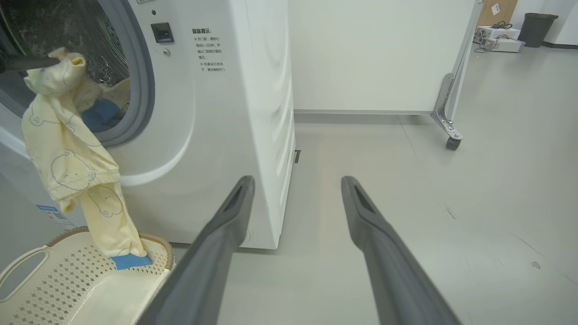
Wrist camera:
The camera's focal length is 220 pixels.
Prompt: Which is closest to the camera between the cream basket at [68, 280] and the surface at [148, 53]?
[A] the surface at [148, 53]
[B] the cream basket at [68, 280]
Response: A

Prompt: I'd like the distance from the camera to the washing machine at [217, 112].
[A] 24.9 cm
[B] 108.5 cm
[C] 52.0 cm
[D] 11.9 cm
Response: A

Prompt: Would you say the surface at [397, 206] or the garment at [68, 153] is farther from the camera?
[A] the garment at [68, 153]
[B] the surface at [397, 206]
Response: B

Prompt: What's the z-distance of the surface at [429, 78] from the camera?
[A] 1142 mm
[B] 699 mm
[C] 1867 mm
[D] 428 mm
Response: B

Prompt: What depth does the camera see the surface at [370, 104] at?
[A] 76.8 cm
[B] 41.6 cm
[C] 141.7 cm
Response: A

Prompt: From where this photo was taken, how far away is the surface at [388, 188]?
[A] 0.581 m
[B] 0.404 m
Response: A

